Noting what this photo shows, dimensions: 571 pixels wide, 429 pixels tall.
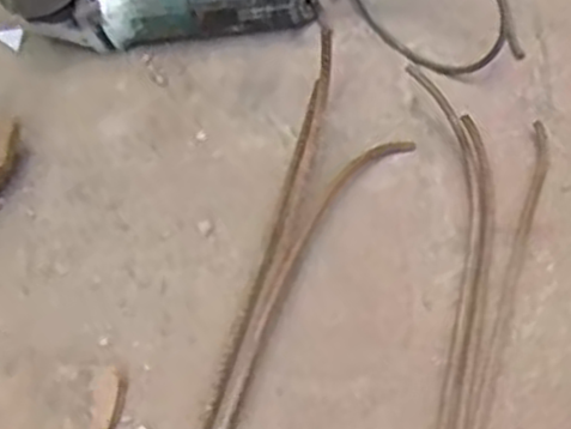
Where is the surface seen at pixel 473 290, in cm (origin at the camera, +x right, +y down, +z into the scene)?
(13.5, 5.4, 62.2)

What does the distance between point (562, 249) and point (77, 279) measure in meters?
0.372

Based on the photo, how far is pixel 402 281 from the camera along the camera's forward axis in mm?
651

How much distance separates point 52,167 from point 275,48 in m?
0.216

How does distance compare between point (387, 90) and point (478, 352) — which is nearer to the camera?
point (478, 352)

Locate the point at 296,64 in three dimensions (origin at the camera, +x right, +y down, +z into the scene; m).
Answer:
(0.010, -0.131, 0.781)

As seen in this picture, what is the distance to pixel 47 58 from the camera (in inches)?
32.79

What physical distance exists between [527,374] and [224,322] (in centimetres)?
22.6

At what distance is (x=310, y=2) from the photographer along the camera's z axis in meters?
0.811

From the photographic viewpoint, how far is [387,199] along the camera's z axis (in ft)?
2.273

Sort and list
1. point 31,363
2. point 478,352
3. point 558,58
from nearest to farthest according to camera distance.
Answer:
point 478,352
point 31,363
point 558,58

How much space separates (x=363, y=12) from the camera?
2.625ft

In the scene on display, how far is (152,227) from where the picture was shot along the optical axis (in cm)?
72.1

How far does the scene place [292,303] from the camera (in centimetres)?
66.0

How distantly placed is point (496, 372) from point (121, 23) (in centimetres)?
44.3

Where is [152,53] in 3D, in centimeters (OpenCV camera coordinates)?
(-11.7, -14.3, 81.6)

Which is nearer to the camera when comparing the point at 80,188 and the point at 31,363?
the point at 31,363

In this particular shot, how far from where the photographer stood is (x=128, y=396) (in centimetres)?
64.0

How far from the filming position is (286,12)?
0.781 meters

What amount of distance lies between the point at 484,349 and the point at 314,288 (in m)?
0.137

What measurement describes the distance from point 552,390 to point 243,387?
0.212 meters

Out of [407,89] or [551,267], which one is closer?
[551,267]

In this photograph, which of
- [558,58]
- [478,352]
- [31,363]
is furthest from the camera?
[558,58]
